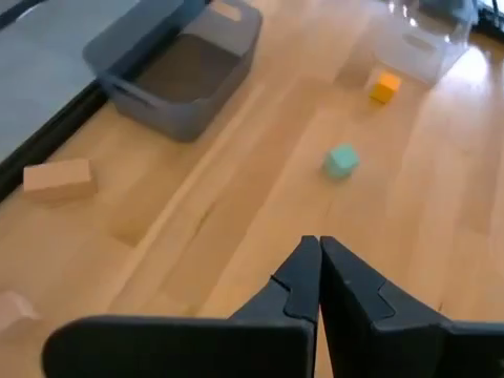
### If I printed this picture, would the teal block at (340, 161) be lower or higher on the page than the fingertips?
higher

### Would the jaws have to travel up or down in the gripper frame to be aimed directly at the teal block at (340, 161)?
down

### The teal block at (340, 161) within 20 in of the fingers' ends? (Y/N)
Y

